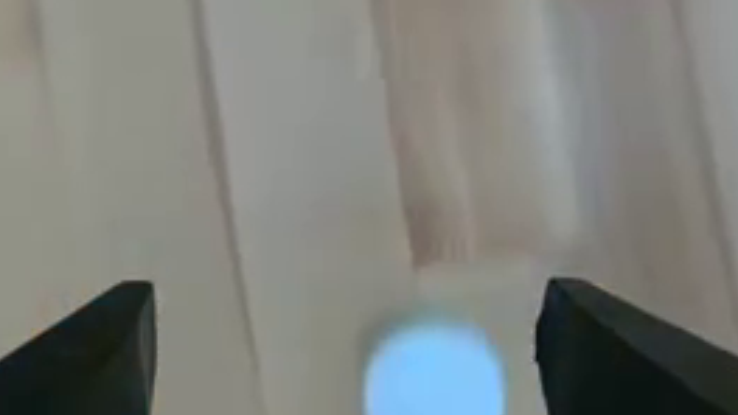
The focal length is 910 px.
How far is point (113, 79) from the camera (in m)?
0.24
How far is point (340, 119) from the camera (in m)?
0.24
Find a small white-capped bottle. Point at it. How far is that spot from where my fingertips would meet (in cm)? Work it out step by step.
Where the fingertips would meet: pixel (356, 317), depth: about 10.9 cm
Small white-capped bottle: pixel (433, 391), depth: about 16.9 cm
Forward = object depth - fingertip depth = 16.9 - 10.9 = 6.0 cm
Right of the fingertips: about 2.0 cm
Down from the fingertips: about 2.4 cm
Distance = sqrt(forward^2 + right^2 + down^2) = sqrt(6.0^2 + 2.0^2 + 2.4^2) = 6.8 cm
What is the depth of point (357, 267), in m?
0.23
